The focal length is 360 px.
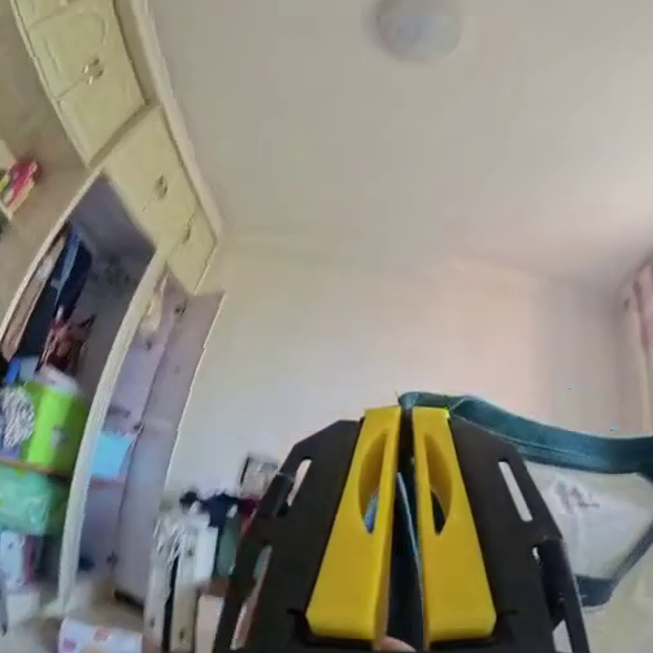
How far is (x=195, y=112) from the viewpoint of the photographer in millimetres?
1950

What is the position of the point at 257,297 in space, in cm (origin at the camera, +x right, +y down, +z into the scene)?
(-49.2, -21.0, 263.5)

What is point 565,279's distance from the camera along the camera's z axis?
2476 millimetres

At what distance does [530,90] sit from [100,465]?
116.97 inches

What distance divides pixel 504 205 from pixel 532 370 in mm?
1136

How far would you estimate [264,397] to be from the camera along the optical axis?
2.291 meters

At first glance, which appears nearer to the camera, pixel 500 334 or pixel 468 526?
pixel 468 526

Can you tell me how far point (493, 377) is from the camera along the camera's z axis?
222.6 centimetres

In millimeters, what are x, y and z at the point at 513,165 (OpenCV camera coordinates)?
(1004, -971, 1823)

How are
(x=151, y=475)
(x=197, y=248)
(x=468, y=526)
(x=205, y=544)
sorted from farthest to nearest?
(x=197, y=248) → (x=151, y=475) → (x=205, y=544) → (x=468, y=526)

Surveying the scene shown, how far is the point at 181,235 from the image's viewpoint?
7.709 ft

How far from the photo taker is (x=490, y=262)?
257.7 cm

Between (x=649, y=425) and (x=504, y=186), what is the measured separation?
1743mm

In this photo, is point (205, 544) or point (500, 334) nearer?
point (205, 544)

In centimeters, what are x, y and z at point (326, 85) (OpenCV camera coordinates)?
(-5.7, -124.0, 169.9)

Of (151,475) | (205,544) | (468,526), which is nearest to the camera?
(468,526)

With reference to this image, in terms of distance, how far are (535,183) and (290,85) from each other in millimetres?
1472

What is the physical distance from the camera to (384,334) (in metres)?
2.429

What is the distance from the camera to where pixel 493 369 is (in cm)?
225.0

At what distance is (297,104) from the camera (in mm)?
1833

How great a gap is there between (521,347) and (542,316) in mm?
347

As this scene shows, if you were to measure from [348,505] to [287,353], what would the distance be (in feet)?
7.739

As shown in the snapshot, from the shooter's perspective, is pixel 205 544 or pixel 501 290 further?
pixel 501 290
